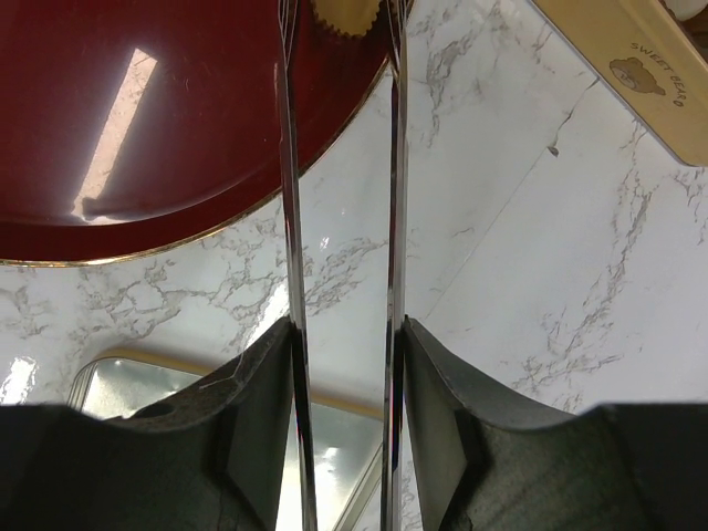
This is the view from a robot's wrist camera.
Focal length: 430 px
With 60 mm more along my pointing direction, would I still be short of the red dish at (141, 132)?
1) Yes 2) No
1)
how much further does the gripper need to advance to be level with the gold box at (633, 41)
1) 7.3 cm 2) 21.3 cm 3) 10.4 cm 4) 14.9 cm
3)
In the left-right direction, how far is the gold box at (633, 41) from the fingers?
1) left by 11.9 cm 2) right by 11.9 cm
2)
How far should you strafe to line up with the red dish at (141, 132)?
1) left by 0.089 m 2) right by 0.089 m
1)
